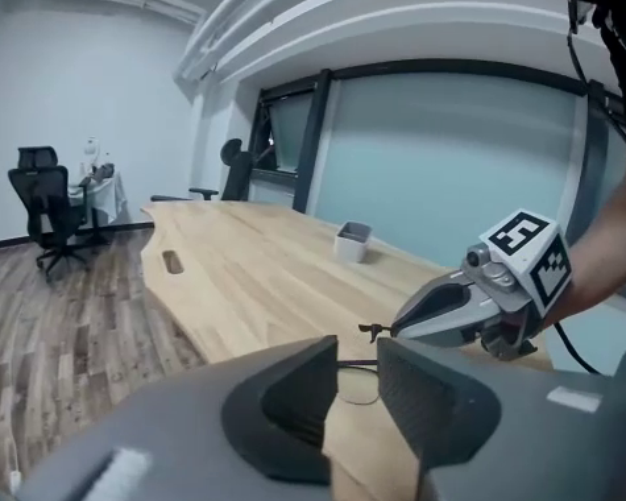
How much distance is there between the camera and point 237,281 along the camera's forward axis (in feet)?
1.240

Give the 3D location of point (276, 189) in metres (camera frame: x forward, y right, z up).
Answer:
(1.972, -0.382, 0.611)

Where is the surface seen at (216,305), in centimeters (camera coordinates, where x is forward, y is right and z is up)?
(30.5, -15.3, -8.5)

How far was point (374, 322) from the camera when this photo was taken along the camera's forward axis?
0.313 metres

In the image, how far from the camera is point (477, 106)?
2.226 ft

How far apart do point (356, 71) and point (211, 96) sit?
2.040 meters

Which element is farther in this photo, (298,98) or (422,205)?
(298,98)

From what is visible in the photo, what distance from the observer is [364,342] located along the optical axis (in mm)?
269

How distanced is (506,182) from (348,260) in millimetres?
935

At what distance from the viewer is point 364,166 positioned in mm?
1243

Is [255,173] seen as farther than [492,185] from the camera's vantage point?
Yes

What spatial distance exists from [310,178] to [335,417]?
157.6cm

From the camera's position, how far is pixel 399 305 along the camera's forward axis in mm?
369

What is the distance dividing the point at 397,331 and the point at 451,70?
1405mm

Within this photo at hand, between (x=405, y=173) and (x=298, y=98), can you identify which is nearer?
(x=405, y=173)

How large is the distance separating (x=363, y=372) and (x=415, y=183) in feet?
3.632

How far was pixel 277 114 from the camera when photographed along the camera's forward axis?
6.248 feet

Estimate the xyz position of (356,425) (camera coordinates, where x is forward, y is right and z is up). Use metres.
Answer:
(0.158, 0.034, -0.173)

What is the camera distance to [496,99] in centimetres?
59.8

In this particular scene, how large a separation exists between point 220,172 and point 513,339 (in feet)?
7.767

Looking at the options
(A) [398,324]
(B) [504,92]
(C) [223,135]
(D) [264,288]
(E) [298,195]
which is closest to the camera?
(A) [398,324]

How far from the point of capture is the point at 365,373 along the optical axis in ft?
0.717

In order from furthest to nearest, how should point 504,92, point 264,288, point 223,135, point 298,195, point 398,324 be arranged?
point 223,135 → point 298,195 → point 504,92 → point 264,288 → point 398,324
